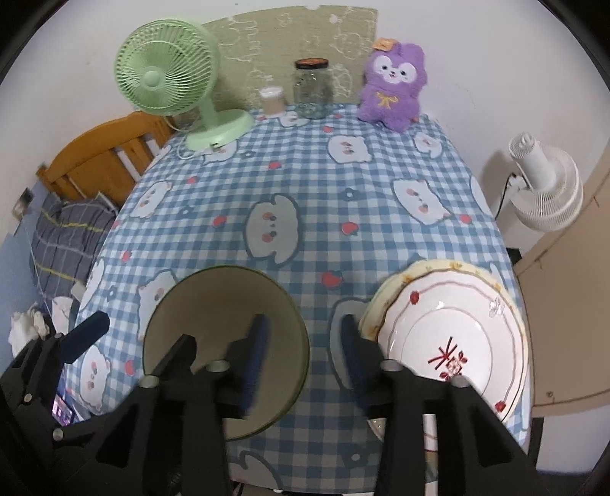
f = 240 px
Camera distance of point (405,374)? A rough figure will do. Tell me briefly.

Point (405,374) is at a depth of 0.07 m.

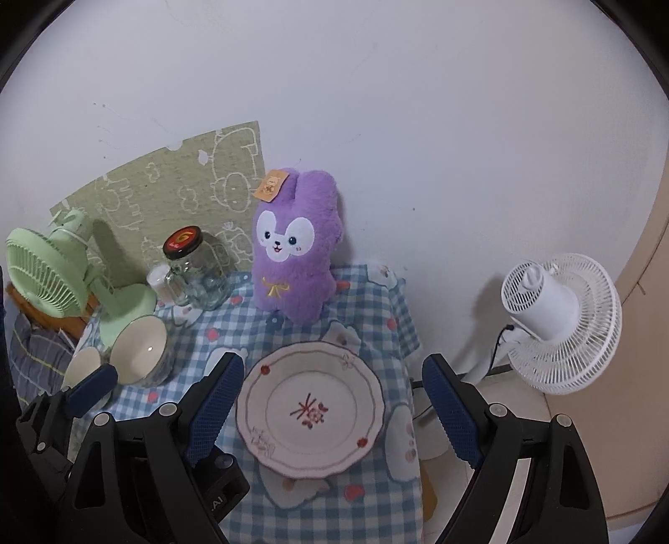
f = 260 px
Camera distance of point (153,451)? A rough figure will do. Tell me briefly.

Point (153,451) is at a depth of 0.05 m.

